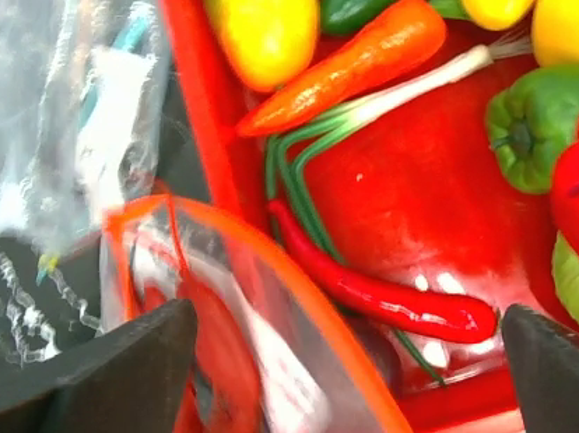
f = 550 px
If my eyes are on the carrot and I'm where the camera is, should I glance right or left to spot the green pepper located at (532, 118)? right
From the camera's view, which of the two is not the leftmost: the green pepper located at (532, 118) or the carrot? the green pepper
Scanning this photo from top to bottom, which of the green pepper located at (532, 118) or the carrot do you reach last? the green pepper
